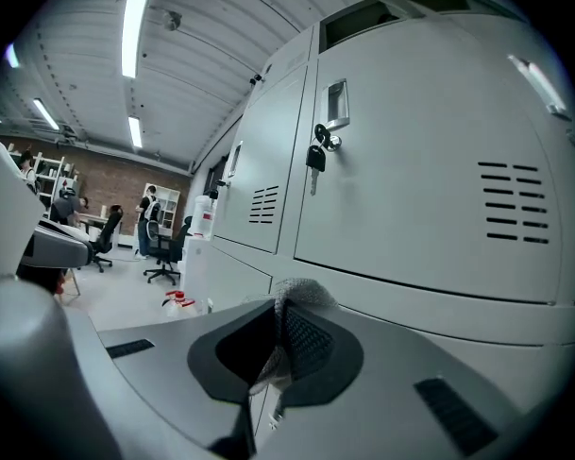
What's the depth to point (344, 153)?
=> 14.2 centimetres.
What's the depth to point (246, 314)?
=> 7.8 centimetres.
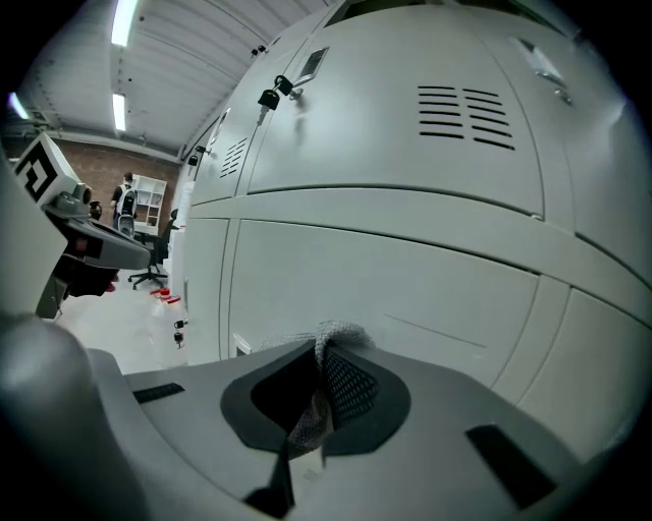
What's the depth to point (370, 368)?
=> 6.3 centimetres.
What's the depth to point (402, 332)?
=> 8.2 centimetres.
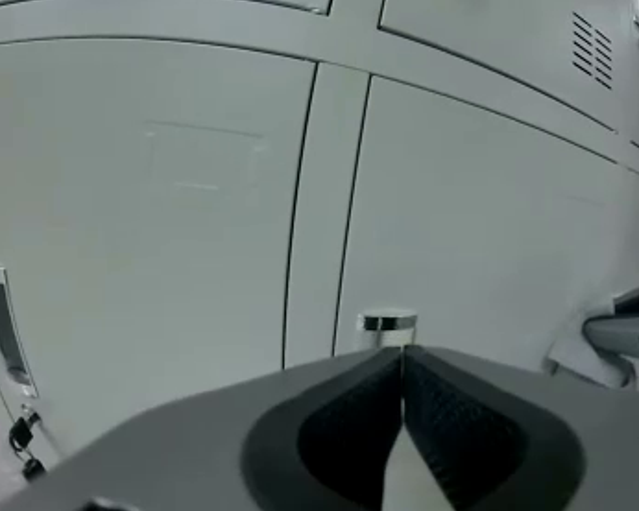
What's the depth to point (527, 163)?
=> 15.7 centimetres.
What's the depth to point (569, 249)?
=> 18.1 centimetres.
